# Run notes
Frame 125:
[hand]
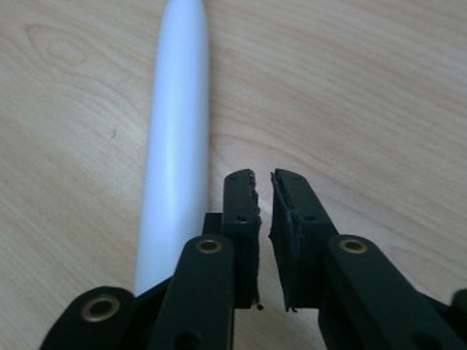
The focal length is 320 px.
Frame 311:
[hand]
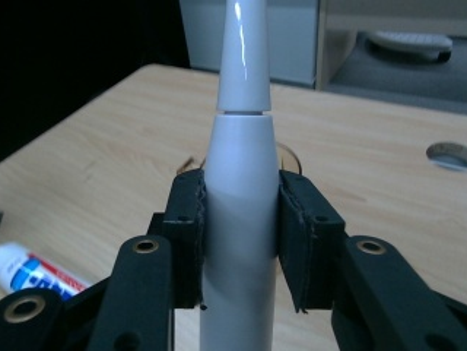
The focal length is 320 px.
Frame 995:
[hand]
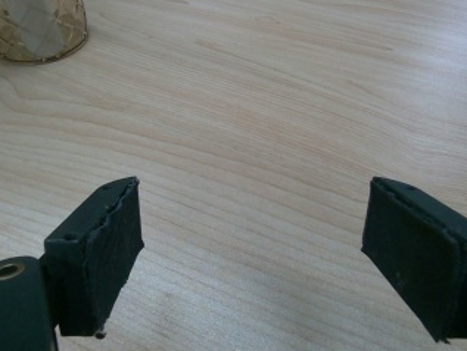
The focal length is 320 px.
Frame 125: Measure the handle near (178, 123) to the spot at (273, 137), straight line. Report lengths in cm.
4.3
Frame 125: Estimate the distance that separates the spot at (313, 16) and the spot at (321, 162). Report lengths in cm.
8.4
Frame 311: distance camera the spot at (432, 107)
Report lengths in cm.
133.8
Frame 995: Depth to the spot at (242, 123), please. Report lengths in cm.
19.3
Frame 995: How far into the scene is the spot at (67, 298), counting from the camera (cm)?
6.4
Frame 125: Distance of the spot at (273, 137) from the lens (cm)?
14.3
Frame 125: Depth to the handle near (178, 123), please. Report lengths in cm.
13.2
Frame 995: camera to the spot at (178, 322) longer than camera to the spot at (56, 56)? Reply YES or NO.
NO
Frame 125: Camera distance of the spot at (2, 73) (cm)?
16.5
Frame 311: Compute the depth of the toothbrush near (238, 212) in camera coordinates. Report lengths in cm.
8.8
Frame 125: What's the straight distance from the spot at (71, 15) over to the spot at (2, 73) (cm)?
4.9
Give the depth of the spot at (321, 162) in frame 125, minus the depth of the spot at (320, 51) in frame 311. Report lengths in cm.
-125.0
